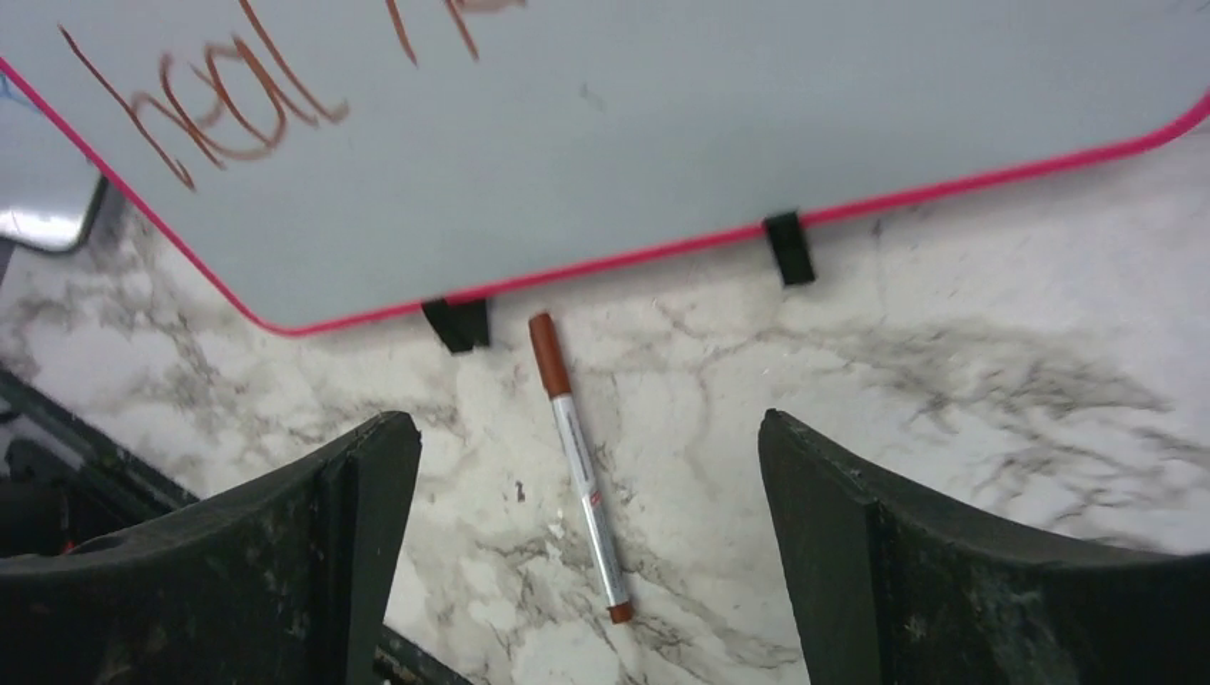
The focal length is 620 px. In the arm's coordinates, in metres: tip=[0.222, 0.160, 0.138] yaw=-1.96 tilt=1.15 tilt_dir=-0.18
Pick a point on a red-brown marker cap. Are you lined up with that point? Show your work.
Red-brown marker cap: pixel (544, 336)
Spot straight below the gripper: (722, 452)
Error right in the image ≈ -0.080 m
Error up in the image ≈ 0.057 m
Image right, in the arm's axes = (cos(yaw), sin(yaw)) = (cos(-1.96), sin(-1.96)) = (-0.379, -0.925)
Image up, in the arm's axes = (-sin(yaw), cos(yaw)) = (0.925, -0.379)
Move = error right · image right + error up · image up = -0.080 · (-0.379, -0.925) + 0.057 · (0.925, -0.379) = (0.083, 0.052) m
New position = tip + move = (0.222, 0.160) + (0.083, 0.052) = (0.305, 0.212) m
Distance to move = √(0.083² + 0.052²) = 0.098 m
Lined up (within 0.02 m)? 0.098 ≥ 0.02, so no
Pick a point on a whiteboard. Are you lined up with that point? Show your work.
Whiteboard: pixel (388, 153)
Spot straight below the gripper: (722, 452)
Error right in the image ≈ -0.105 m
Error up in the image ≈ 0.117 m
Image right, in the arm's axes = (cos(yaw), sin(yaw)) = (cos(-1.96), sin(-1.96)) = (-0.379, -0.925)
Image up, in the arm's axes = (-sin(yaw), cos(yaw)) = (0.925, -0.379)
Move = error right · image right + error up · image up = -0.105 · (-0.379, -0.925) + 0.117 · (0.925, -0.379) = (0.148, 0.053) m
New position = tip + move = (0.222, 0.160) + (0.148, 0.053) = (0.370, 0.213) m
Distance to move = √(0.148² + 0.053²) = 0.157 m
Lined up (within 0.02 m)? 0.157 ≥ 0.02, so no
